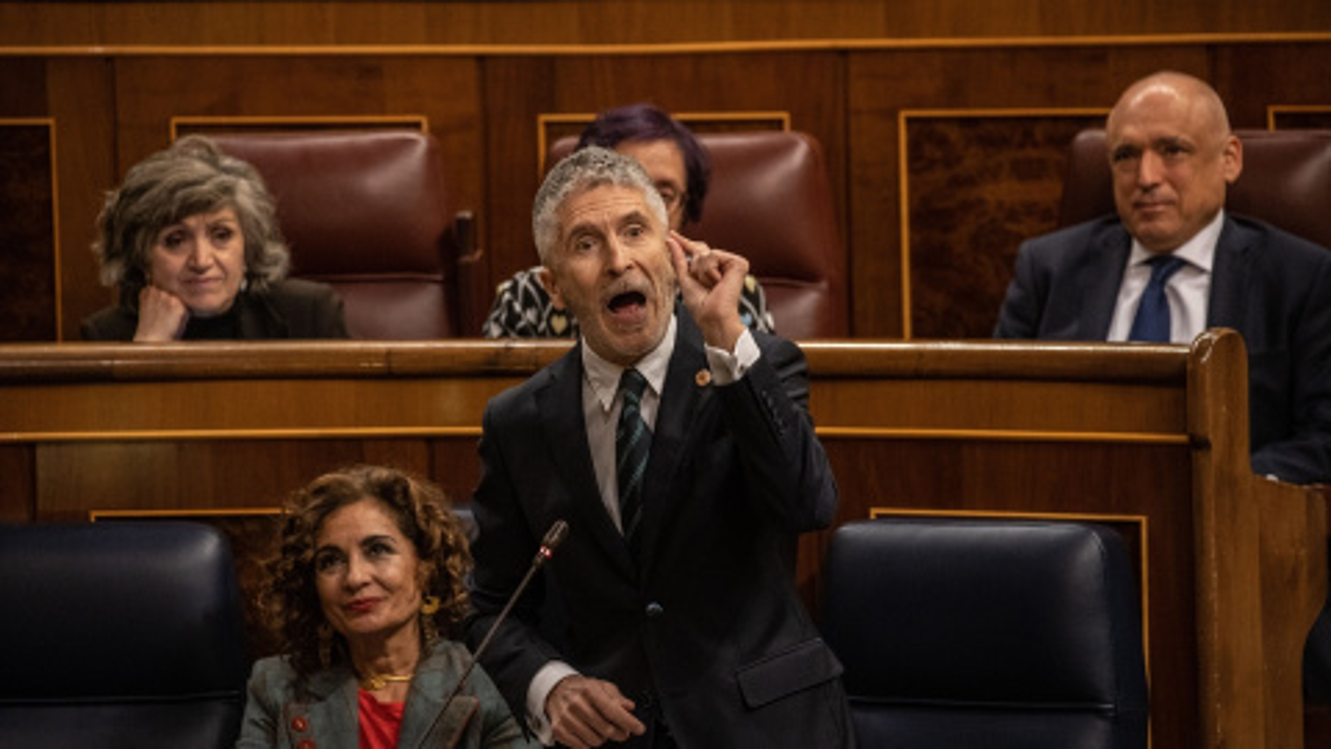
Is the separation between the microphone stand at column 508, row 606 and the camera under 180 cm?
no
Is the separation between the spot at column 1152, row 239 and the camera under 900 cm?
yes
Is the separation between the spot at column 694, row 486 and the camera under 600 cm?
yes
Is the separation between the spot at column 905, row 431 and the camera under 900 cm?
yes
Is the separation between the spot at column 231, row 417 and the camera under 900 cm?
yes
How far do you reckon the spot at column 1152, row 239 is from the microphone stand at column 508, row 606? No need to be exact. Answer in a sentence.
The straight-line distance between the spot at column 1152, row 239 and the microphone stand at column 508, row 606 is 76 in.
